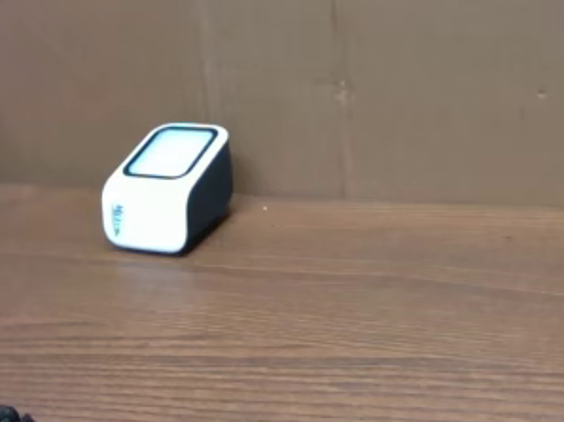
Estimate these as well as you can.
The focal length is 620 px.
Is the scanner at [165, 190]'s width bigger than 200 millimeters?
Nope.
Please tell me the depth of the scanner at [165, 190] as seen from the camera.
0.54 meters.
